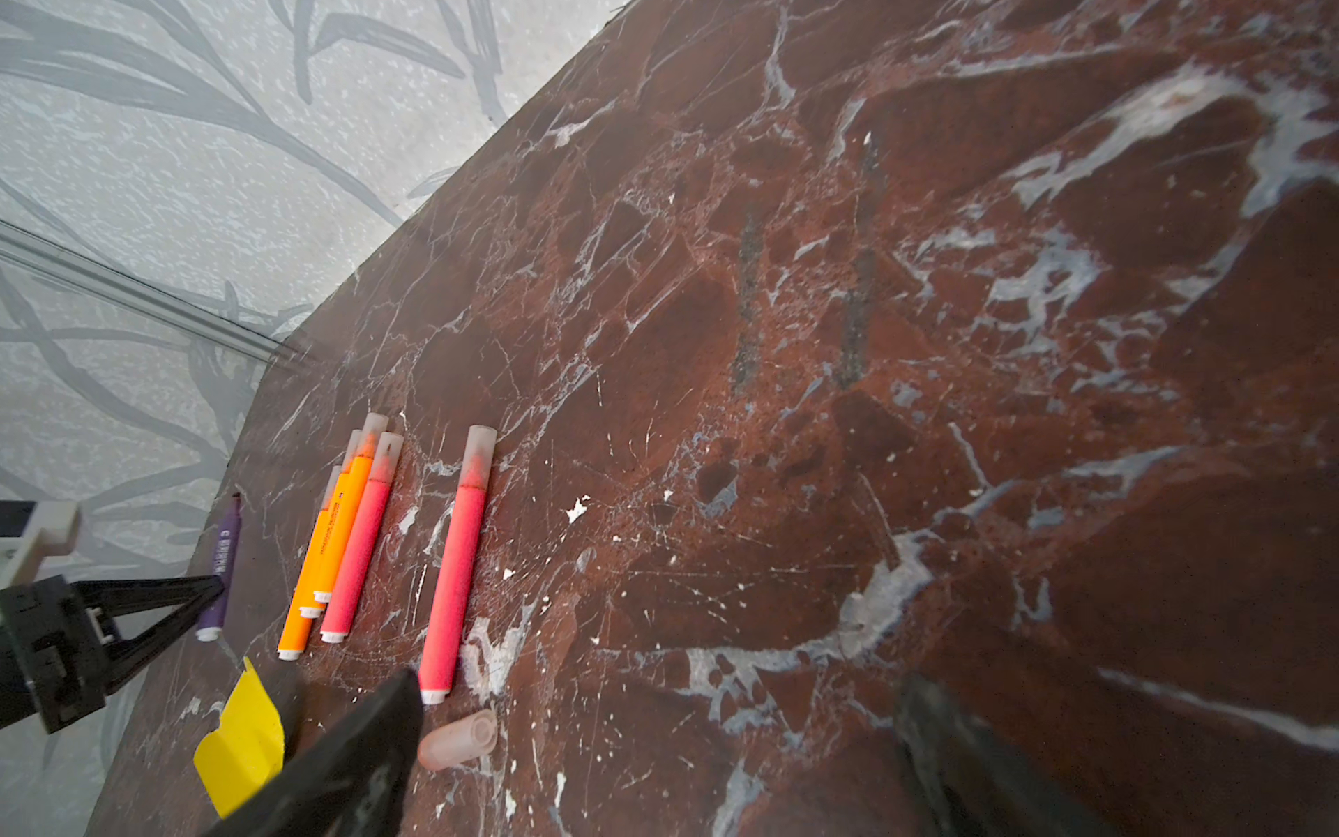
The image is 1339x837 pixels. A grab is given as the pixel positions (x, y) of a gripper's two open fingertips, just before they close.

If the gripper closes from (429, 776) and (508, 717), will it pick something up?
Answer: Yes

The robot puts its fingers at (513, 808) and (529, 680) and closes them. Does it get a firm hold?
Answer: No

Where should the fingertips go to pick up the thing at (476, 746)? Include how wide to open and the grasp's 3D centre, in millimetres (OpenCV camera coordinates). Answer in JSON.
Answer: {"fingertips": [[466, 796], [468, 691]], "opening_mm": 37, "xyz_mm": [-81, 132, 208]}

